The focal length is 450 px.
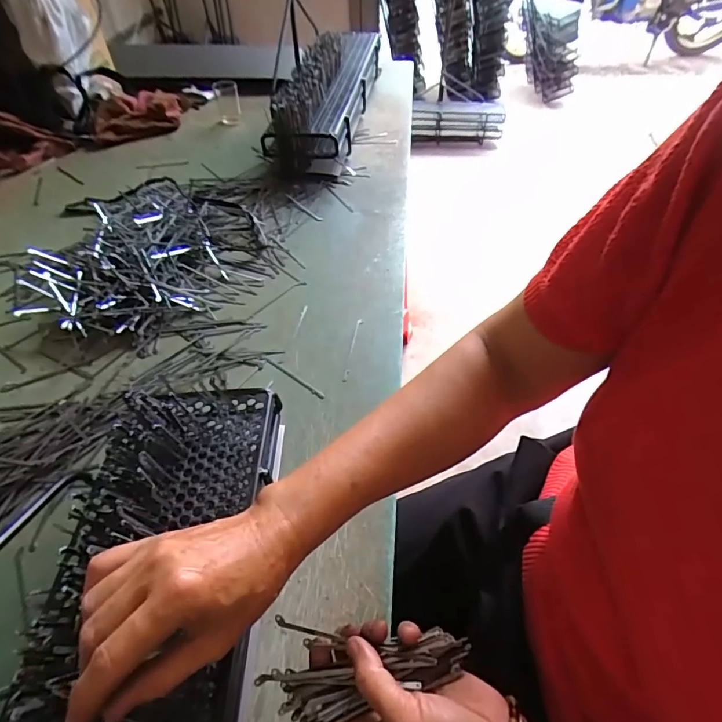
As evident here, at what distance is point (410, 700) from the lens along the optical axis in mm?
261

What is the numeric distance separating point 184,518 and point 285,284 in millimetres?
408

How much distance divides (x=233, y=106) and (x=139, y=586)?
122.6cm

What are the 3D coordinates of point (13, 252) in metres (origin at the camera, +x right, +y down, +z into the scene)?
(-0.594, -0.185, 0.762)

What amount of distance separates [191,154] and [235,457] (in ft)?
2.894

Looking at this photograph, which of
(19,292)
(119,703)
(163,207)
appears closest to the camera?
(119,703)

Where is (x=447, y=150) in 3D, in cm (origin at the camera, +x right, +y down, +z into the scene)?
(44.8, -108.9, 230.2)

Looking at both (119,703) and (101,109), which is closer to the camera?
(119,703)

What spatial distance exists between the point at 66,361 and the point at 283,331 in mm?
288

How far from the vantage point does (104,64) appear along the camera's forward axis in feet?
3.588

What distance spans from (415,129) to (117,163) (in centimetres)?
170.1

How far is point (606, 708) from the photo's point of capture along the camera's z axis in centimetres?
28.5

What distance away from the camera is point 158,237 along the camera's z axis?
684 millimetres

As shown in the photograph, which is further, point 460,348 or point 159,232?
point 159,232

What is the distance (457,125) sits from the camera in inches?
91.99

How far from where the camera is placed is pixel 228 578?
240mm

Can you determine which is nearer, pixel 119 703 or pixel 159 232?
pixel 119 703

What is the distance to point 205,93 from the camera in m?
1.167

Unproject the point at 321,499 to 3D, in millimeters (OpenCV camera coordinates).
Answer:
(-25, 89, 285)

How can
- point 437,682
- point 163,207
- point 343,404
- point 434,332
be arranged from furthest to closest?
point 434,332 > point 163,207 > point 343,404 > point 437,682

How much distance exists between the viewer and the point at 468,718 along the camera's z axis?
0.257m

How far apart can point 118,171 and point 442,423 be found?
3.092 ft

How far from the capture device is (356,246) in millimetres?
739
